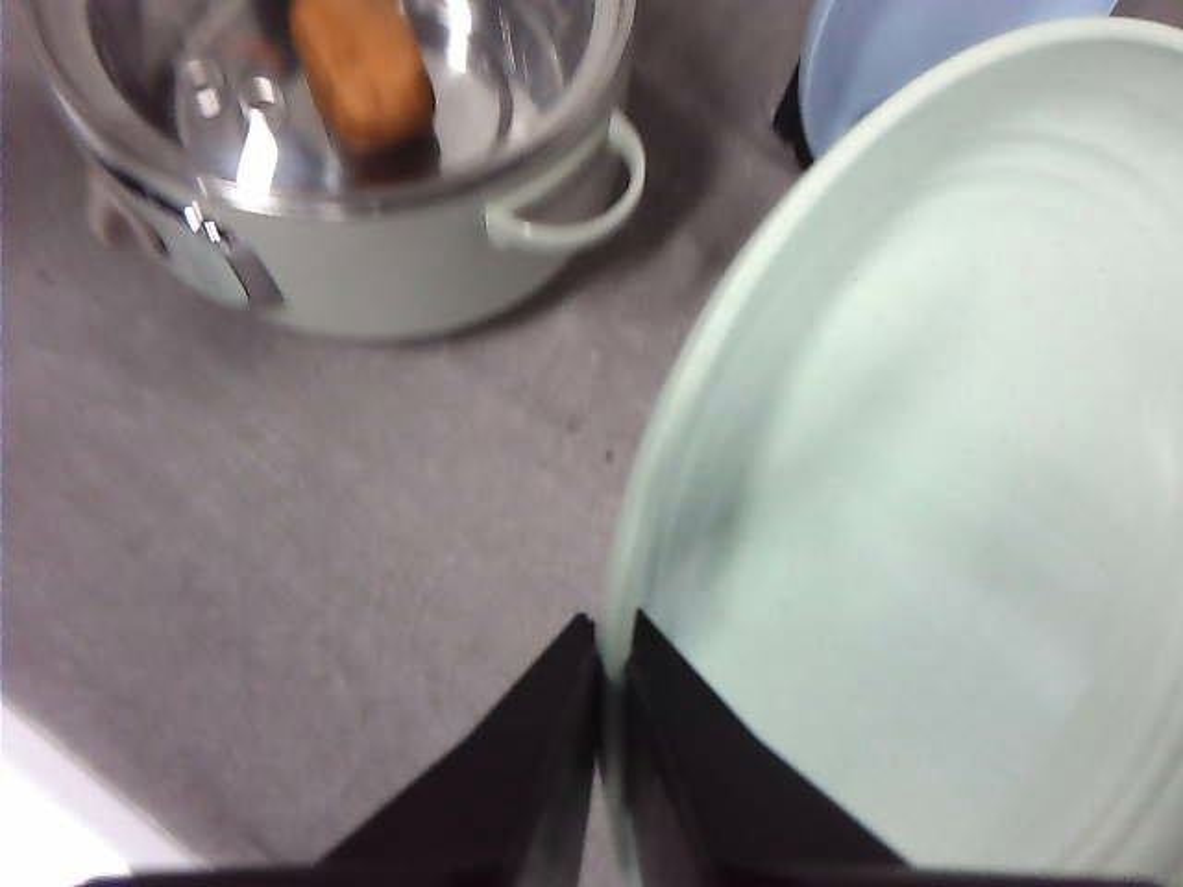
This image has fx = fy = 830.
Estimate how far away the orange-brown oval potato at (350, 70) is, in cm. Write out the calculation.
Real size: about 5.2 cm
Edges: (309, 85), (419, 46)
Size in the image = sqrt((419 - 309)^2 + (85 - 46)^2) = 117 px
Depth = focal length * real size / size in the image = 830 * 5.2 / 117 = 36.9 cm
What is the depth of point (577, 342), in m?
0.44
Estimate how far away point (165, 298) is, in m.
0.42
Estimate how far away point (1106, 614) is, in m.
0.18
